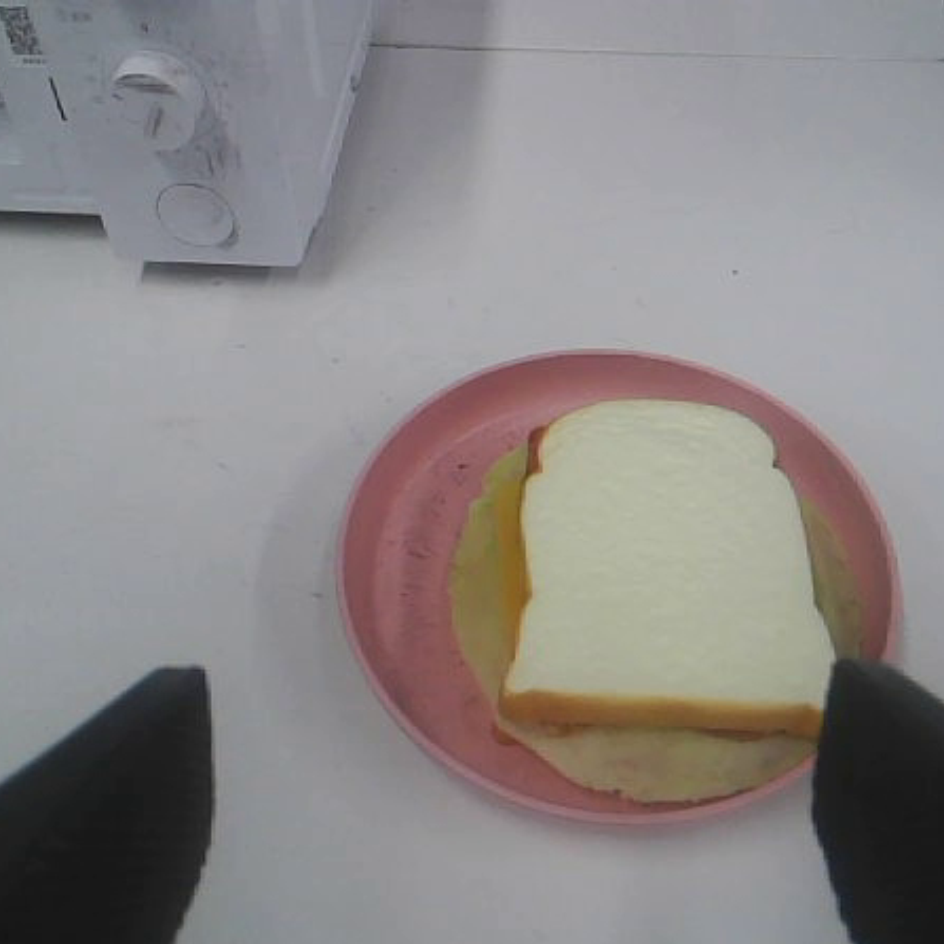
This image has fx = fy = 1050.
How far are the pincers' tips from the plate at <393, 567> in m? Leave out the unit.
0.300
State the lateral offset of the whole sandwich at <668, 567> with respect to the gripper tips. Report lengths in m. Leave out the unit. Use signs: + is right.
+0.057
Tool tip moves 0.5 m along its heading. Still short of the whole sandwich at <668, 567> afterwards?
No
